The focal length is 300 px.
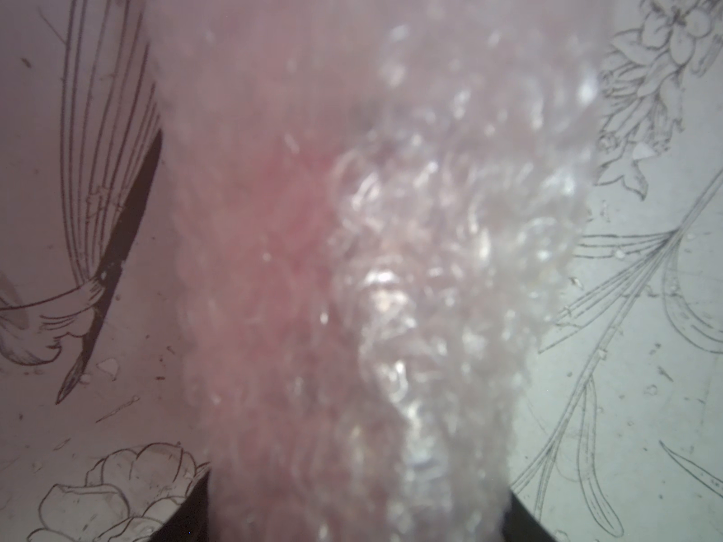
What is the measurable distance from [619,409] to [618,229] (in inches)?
2.47

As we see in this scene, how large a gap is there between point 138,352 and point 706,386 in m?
0.204

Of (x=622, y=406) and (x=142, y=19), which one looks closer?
(x=142, y=19)

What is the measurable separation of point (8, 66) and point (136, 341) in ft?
0.283

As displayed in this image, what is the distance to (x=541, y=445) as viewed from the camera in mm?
116

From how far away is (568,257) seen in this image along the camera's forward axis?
0.105 metres

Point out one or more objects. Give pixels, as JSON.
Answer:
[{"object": "roll", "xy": [404, 282]}]

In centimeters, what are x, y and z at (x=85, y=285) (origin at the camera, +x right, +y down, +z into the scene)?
(-9.2, 0.4, 10.0)

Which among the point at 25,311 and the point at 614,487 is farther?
the point at 614,487

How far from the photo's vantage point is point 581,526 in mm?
123

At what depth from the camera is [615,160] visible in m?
0.099

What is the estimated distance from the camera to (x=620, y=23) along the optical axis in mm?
93

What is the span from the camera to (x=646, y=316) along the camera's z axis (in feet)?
0.358

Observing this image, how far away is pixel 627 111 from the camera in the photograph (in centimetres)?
9.7

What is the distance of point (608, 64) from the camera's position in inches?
3.71

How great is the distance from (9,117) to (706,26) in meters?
0.214

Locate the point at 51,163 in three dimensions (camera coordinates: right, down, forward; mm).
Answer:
(-97, -32, 93)
